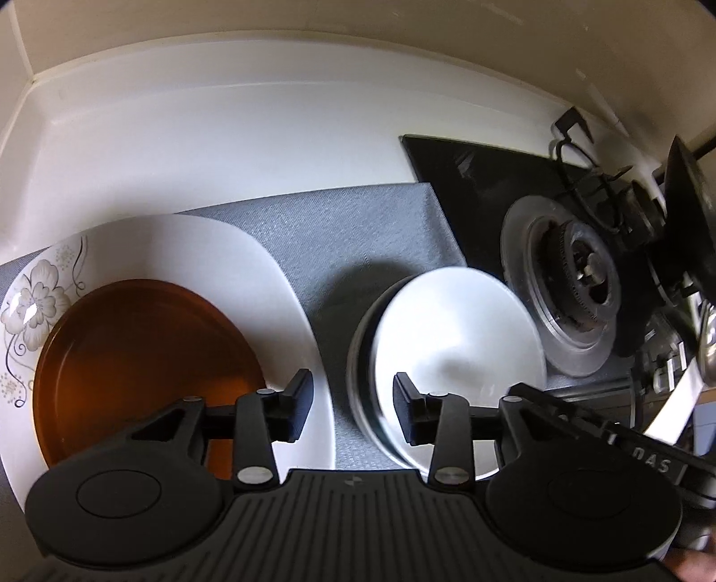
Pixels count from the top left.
The actual distance between pixel (x=197, y=126) and the white plate located at (x=251, y=268) is close to 155 millimeters.
From the viewpoint of this photo, the grey mat located at (x=340, y=233) is 233 millimeters away.
By my estimate, the amber-brown plate located at (x=142, y=363) is 157 millimeters from the camera.
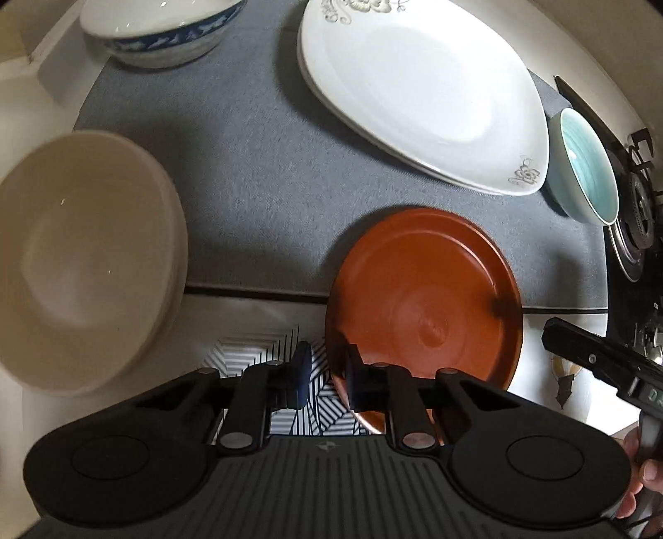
The actual distance between the orange plate located at (x=427, y=307) and pixel (x=550, y=105) is close to 308 millimeters.
From the viewpoint of this photo, pixel (x=400, y=185) is 175 millimeters away.
By my estimate, pixel (x=445, y=78) is 192 millimeters from the camera.
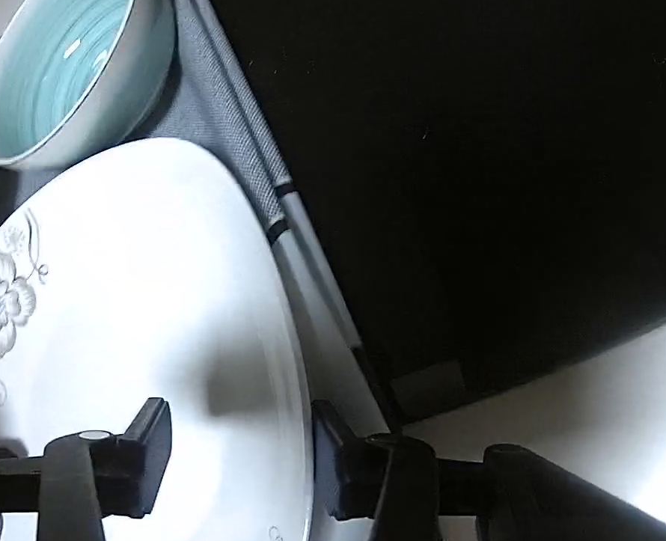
The actual distance between pixel (x=316, y=69) and the teal bowl located at (x=78, y=54) is close to 145 millimeters.
From the viewpoint of this photo, pixel (x=320, y=143) is 194 millimeters away.
By my estimate, the teal bowl located at (x=78, y=54) is 258 millimeters from the camera.
